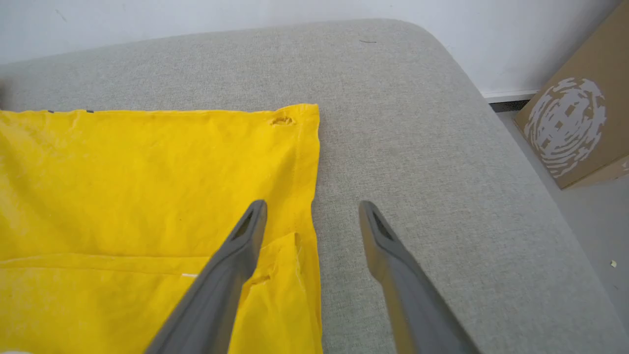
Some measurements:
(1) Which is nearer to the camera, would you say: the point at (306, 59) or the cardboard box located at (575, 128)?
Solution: the point at (306, 59)
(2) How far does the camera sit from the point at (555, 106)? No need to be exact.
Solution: around 56 centimetres
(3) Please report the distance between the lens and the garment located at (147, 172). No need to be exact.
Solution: around 18 centimetres
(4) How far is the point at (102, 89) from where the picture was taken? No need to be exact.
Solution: around 25 centimetres
